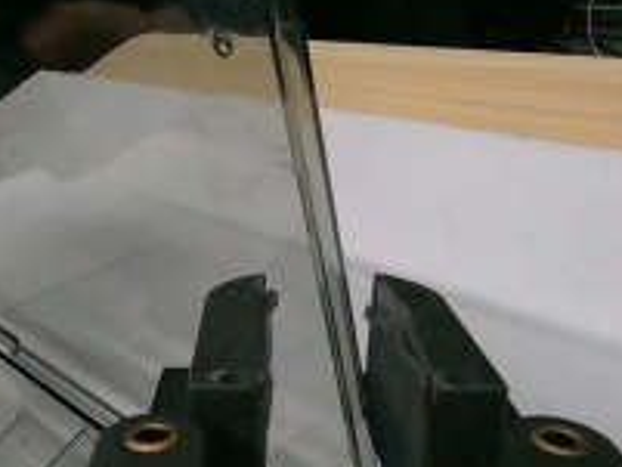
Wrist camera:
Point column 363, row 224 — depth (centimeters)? Around 29.1 centimeters.
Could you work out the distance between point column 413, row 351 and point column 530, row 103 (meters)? The distance is about 0.302 meters.
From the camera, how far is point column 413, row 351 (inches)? I'd estimate 3.3 inches.
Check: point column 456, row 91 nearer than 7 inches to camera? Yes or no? no
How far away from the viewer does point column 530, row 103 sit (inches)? Maybe 14.1 inches.
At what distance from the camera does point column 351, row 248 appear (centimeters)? 28.1 centimeters from the camera.
